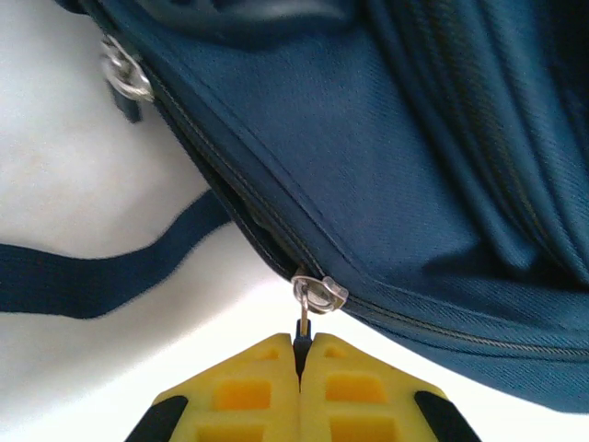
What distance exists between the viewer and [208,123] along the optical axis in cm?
8.0

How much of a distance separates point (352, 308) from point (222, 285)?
53mm

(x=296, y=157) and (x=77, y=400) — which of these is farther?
(x=77, y=400)

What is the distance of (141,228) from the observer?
11.9 centimetres

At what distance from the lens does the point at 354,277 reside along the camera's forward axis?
91 millimetres

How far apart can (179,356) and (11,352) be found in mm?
49

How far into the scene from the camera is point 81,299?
0.11m

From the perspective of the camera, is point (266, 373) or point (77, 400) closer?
point (266, 373)

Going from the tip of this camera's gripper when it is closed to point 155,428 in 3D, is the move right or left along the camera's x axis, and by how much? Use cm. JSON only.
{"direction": "left", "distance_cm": 2.3}

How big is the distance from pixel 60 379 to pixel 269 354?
3.00 inches

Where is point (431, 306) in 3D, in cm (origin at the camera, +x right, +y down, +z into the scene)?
(3.5, 2.2, 9.3)

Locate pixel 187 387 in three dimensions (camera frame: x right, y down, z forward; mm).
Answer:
(-20, 31, 67)

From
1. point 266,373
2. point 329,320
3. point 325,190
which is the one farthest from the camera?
point 329,320

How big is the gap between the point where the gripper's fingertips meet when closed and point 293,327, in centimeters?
4.5

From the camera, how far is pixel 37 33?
0.353 feet

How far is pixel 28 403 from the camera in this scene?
4.27 inches

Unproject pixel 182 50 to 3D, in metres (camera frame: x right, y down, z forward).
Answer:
(-0.025, -0.038, 0.081)

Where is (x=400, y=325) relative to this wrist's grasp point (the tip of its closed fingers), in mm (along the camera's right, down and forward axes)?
(26, -7, 2)

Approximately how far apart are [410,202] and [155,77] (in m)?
0.07

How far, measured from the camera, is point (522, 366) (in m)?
0.10

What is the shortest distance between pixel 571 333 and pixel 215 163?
107mm

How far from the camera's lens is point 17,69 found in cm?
10.6

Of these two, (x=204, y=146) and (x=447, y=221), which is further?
(x=447, y=221)

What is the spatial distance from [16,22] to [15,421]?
118mm

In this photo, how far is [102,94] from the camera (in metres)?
0.11

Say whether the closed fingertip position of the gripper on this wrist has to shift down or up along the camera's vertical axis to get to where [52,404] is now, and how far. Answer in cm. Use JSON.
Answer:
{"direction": "down", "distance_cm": 2.2}

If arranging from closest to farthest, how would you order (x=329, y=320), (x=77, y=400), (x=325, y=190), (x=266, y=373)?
(x=266, y=373) → (x=325, y=190) → (x=77, y=400) → (x=329, y=320)
